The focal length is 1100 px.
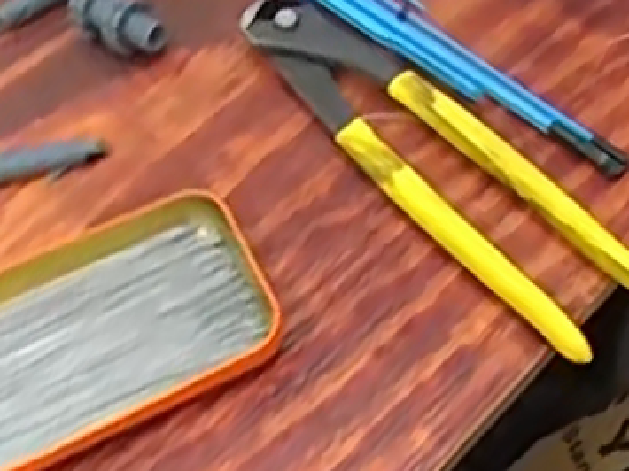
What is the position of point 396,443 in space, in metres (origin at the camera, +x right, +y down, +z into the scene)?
(0.028, 0.071, 0.373)

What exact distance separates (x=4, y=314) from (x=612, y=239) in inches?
8.79

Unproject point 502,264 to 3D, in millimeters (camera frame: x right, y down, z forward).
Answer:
(67, 10, 389)

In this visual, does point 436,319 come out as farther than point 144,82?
No

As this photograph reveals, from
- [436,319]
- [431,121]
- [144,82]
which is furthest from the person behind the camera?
[144,82]

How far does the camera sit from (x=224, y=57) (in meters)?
0.481

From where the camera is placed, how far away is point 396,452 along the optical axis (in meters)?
0.371

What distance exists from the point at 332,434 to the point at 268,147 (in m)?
0.129

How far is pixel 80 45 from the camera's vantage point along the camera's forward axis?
1.634 feet

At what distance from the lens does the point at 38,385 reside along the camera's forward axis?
0.400 meters

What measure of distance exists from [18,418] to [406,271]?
0.146m

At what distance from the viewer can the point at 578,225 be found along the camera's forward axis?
1.304 feet

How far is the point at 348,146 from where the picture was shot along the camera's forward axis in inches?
17.26

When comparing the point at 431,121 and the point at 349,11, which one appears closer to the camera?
the point at 431,121

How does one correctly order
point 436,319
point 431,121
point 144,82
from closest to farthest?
point 436,319, point 431,121, point 144,82

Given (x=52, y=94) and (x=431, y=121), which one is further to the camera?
(x=52, y=94)

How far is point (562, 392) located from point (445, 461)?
0.731m

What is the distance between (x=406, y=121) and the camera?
17.53 inches

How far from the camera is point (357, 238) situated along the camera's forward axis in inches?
16.62

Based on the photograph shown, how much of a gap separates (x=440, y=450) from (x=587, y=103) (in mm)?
161

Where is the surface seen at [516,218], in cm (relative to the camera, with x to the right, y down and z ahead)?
(7.8, -0.7, 42.0)

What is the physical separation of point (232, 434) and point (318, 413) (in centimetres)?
3.0

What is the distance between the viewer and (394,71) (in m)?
0.449
